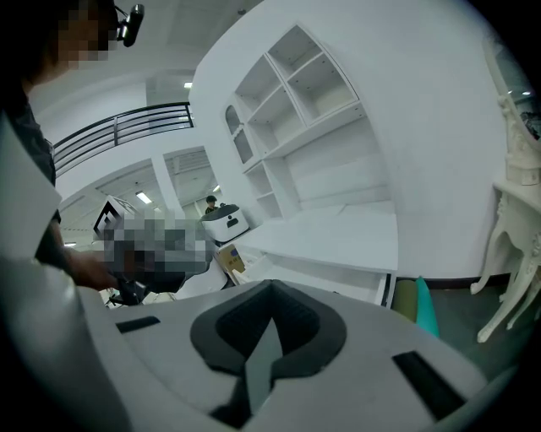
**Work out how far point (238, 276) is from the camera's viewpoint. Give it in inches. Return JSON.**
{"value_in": 21.0}

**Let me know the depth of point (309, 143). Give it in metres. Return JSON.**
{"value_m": 0.836}

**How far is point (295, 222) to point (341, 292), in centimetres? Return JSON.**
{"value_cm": 55.8}

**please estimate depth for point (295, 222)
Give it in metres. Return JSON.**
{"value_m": 0.883}

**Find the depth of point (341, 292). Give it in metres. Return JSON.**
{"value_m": 0.382}

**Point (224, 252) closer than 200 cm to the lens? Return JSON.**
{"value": true}

